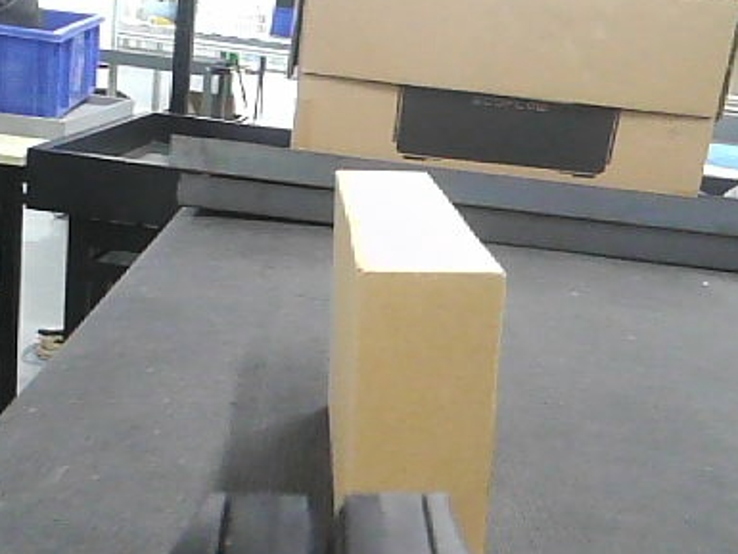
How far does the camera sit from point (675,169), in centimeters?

110.4

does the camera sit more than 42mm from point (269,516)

Yes

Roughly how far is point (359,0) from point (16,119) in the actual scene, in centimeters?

91.0

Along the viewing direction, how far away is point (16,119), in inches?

66.0

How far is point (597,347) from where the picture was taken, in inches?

30.2

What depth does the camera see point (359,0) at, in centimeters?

101.7

